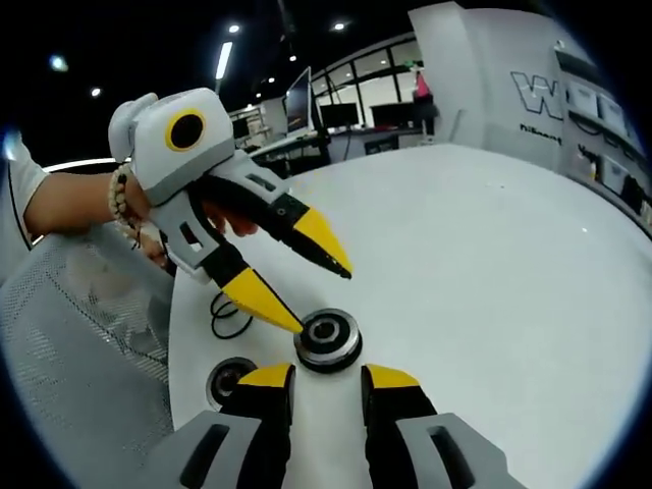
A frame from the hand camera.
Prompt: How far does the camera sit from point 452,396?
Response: 9.0 cm

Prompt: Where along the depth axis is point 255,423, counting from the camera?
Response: 5.5 cm

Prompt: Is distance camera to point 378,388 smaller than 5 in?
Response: yes

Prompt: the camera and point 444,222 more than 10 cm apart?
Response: yes

